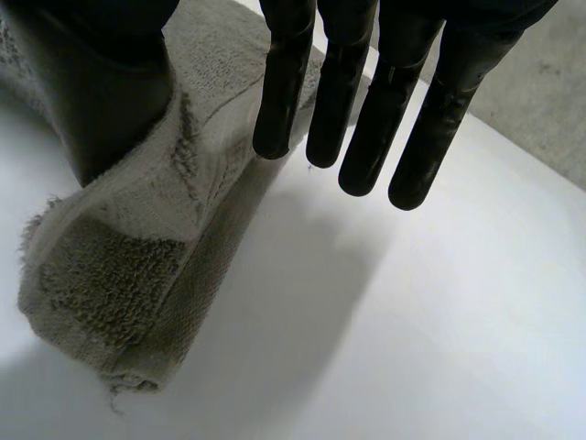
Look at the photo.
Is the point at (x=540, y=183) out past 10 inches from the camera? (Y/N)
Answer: Y
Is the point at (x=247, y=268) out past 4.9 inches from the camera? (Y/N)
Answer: Y
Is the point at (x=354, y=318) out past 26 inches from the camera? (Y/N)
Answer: N
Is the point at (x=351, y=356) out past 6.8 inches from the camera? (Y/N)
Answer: Y
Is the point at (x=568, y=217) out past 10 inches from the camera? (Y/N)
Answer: Y
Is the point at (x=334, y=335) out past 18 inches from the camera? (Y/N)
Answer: N
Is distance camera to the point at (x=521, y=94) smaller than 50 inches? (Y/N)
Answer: Y
